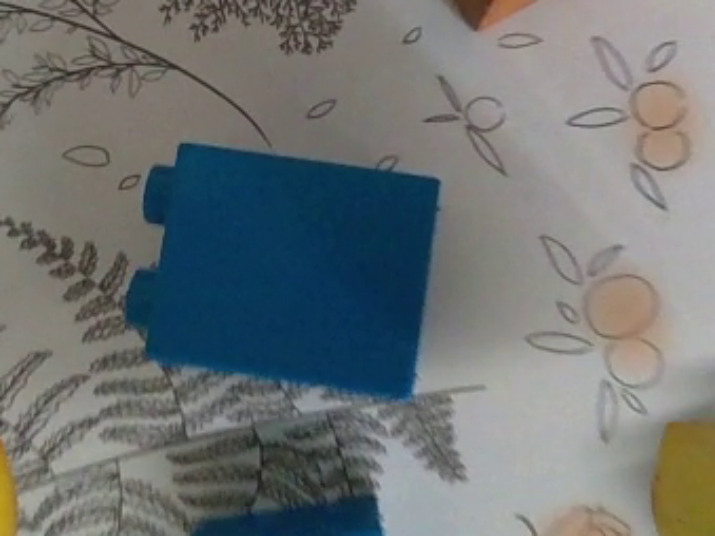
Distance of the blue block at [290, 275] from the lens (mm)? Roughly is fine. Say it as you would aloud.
one hundred sixteen millimetres
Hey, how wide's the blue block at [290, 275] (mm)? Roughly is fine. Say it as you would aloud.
thirty-eight millimetres
